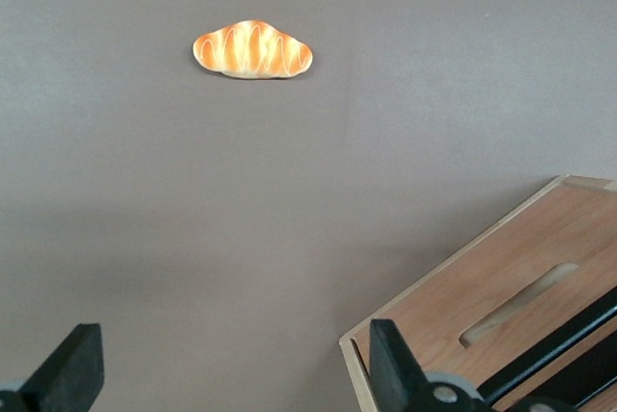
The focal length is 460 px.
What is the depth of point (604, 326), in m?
0.31
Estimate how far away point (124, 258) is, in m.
0.54
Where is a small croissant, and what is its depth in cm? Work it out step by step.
Location: (251, 49)
Endpoints: (192, 51), (309, 48)
Size in pixels = √((309 − 192)² + (51 − 48)²) = 117 px
Actual size ≈ 12.9 cm
Depth = focal length × actual size ÷ size in pixels = 460 × 12.9 ÷ 117 = 50.7 cm
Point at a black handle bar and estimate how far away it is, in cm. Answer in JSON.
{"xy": [582, 333], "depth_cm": 29.7}
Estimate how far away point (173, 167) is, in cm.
53.5
